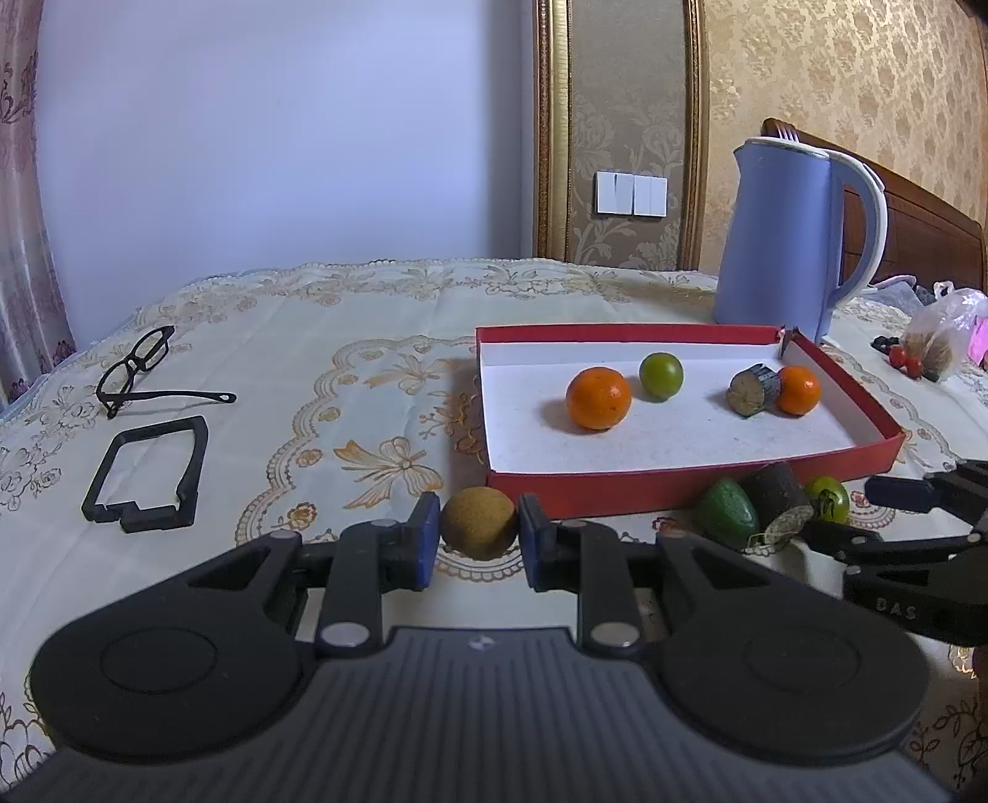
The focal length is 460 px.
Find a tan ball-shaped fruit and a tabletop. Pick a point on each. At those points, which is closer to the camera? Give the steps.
Tan ball-shaped fruit: at (478, 522), depth ≈ 12.7 cm
Tabletop: at (278, 345), depth ≈ 43.9 cm
Depths: 12.7 < 43.9
Closer: tan ball-shaped fruit
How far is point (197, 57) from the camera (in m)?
0.657
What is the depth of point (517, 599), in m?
0.194
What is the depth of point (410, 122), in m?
0.833
